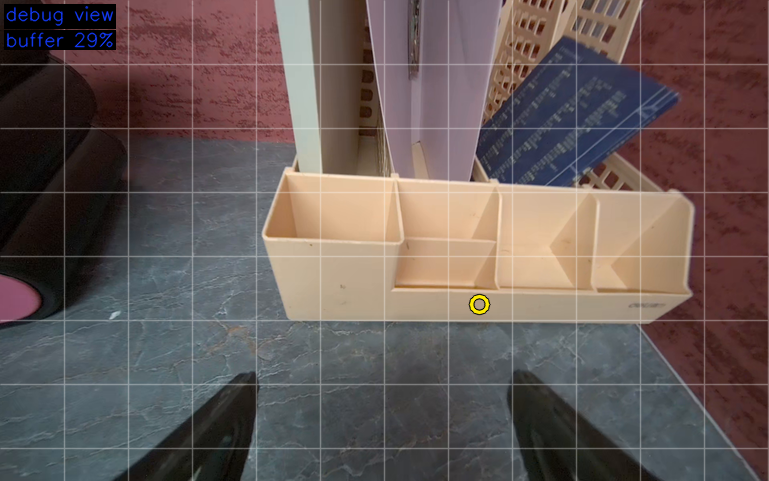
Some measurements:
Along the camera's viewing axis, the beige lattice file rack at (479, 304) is 21.1 centimeters out.
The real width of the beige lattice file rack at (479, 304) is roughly 10.7 centimeters.
